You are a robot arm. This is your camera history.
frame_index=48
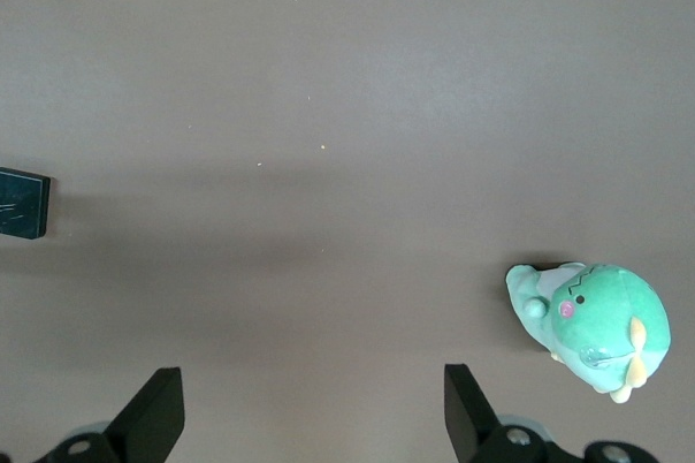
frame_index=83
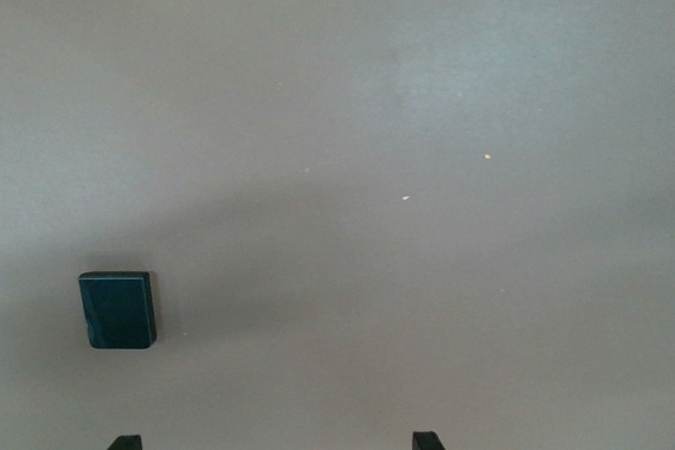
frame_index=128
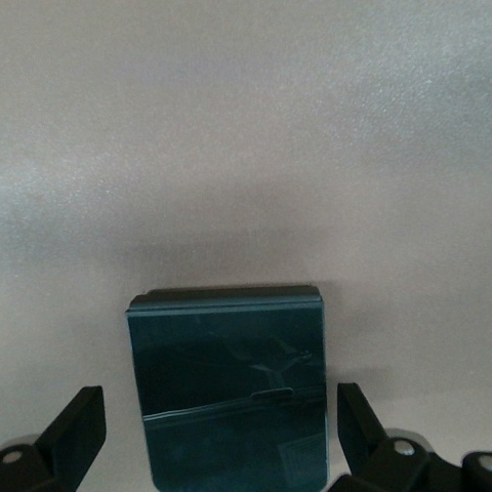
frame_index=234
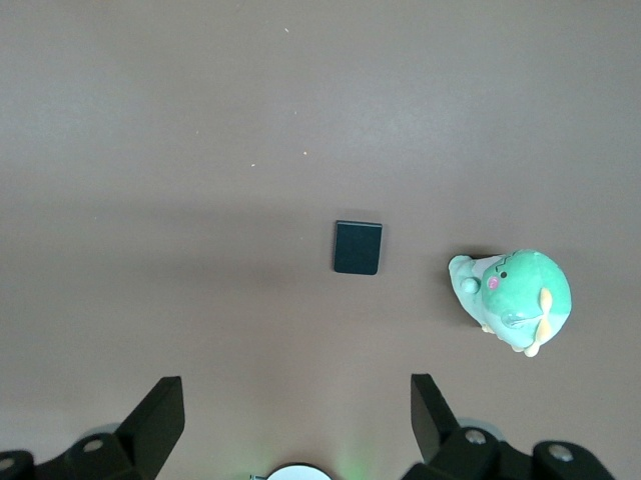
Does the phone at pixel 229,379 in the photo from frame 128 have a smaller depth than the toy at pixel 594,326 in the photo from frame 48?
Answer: Yes.
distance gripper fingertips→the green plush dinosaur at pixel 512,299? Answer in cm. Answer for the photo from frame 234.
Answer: 38.5
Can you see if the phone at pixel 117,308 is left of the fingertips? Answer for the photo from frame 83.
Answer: Yes.
